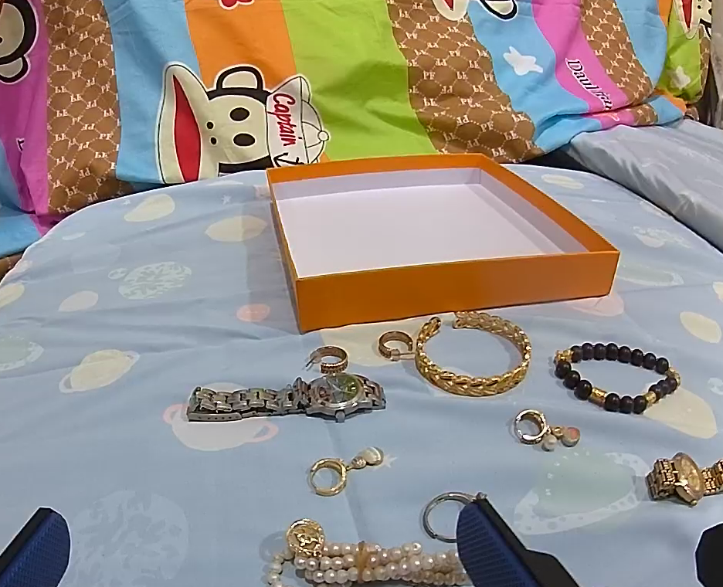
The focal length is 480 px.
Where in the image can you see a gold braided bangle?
(474, 354)

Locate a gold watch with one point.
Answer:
(693,479)

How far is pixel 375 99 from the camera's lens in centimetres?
60.8

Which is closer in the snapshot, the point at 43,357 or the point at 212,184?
the point at 43,357

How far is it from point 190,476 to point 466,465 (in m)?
0.108

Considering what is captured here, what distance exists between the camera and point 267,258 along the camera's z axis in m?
0.324

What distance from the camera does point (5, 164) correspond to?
49.7cm

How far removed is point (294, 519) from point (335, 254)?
20.3 cm

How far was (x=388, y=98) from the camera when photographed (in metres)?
0.613

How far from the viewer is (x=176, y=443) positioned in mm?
179

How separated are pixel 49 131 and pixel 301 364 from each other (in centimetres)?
56.6

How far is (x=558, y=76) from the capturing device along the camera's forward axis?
66.8 centimetres

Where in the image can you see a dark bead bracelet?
[616, 377]

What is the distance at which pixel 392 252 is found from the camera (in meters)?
0.327

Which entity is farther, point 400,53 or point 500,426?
point 400,53

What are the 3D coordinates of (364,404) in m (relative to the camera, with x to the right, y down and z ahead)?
(0.002, 0.046, 0.197)

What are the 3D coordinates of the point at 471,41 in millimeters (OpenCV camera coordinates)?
(183, -383, 639)

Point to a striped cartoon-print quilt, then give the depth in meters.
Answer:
(259, 22), 0.562 meters

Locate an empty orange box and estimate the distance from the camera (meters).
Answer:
(452, 280), 0.253 meters

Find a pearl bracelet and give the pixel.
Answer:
(358,564)

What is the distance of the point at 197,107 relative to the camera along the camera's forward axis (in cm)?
52.7

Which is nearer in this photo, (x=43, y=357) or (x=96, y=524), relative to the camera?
(x=96, y=524)

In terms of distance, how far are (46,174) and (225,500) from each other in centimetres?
57.6
